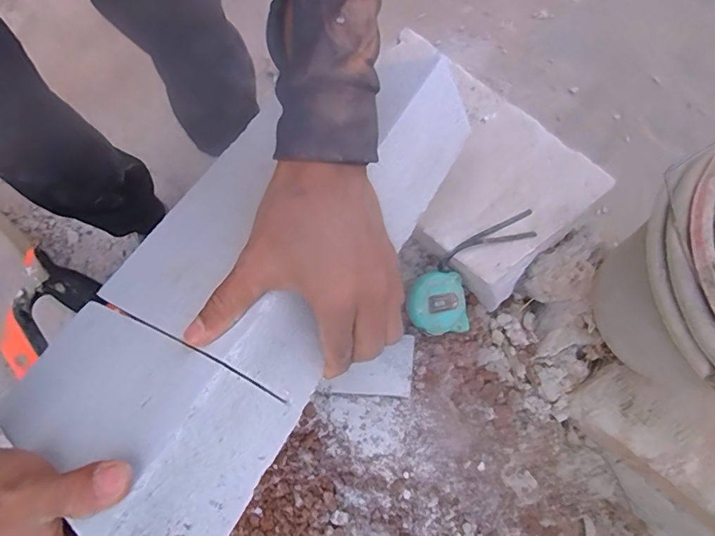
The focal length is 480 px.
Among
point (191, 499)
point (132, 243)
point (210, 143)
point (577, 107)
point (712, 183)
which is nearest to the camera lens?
point (191, 499)

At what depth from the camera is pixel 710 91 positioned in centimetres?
125.4

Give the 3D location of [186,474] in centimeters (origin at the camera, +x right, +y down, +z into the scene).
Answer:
(-8.9, 10.7, 25.0)

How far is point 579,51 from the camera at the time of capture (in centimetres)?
124.9

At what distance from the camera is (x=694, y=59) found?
1279 millimetres

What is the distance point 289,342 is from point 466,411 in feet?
1.157

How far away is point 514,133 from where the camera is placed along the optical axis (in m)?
0.564

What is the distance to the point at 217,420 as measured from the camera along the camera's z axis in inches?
10.25

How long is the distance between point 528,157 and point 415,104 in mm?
250

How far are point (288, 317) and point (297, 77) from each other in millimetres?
135

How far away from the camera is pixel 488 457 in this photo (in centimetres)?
57.5

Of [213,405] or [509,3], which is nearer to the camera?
[213,405]

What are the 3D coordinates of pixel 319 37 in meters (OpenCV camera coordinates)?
(-0.019, -0.117, 0.245)

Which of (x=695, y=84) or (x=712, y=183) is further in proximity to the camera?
(x=695, y=84)

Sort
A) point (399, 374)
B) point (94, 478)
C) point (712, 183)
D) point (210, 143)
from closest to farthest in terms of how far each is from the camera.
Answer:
point (94, 478) → point (712, 183) → point (399, 374) → point (210, 143)

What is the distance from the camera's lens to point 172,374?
27.5 centimetres

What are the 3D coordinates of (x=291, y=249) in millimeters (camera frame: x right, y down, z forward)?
(-36, -10, 262)

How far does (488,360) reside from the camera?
1.888 feet

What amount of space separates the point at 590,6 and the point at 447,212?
3.630ft

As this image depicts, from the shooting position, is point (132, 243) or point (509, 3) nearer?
point (132, 243)

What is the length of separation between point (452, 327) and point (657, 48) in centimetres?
122.9

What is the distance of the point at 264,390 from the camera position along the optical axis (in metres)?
0.282

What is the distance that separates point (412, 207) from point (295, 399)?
168 mm
